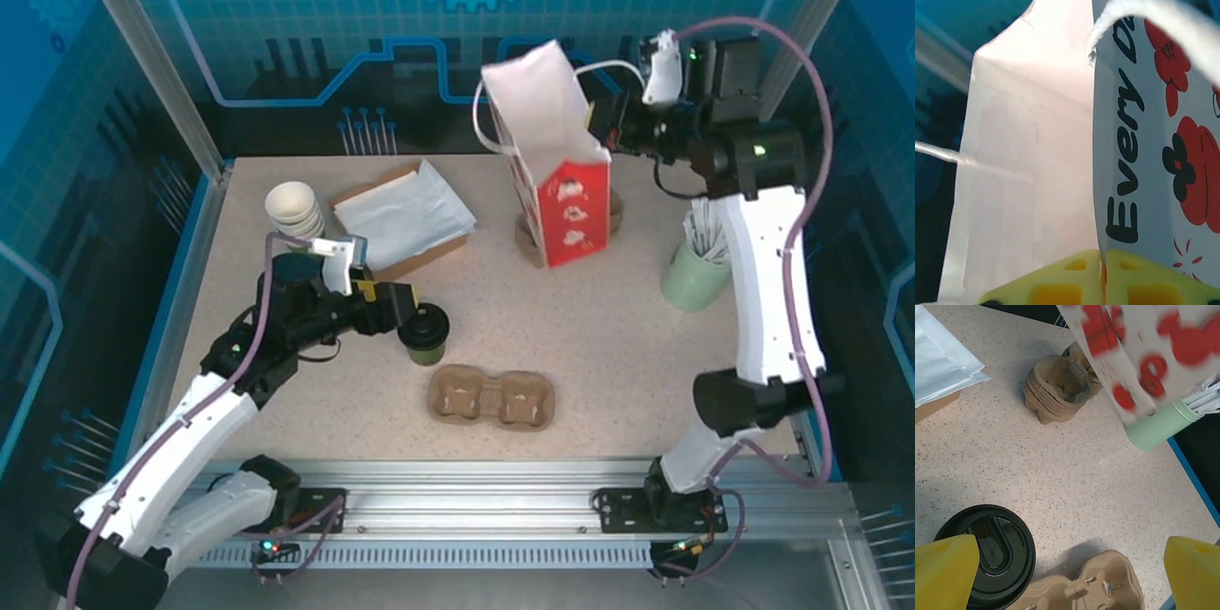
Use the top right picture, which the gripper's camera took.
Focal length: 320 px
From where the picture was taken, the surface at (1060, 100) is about 21.9 cm away.
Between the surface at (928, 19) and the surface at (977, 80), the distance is 63.0 cm.
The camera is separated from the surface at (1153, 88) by 13.6 cm.
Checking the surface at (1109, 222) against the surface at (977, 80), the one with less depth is the surface at (1109, 222).
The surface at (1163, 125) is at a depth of 13.6 cm.
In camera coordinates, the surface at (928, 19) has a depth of 73.4 cm.
